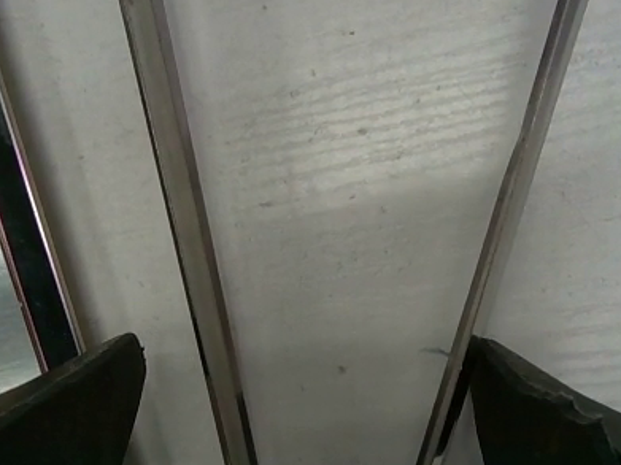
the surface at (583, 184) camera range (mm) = 142
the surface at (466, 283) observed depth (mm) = 148
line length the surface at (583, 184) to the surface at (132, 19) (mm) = 115
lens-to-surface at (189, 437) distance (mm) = 162
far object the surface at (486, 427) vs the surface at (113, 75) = surface at (113, 75)
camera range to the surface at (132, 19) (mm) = 158
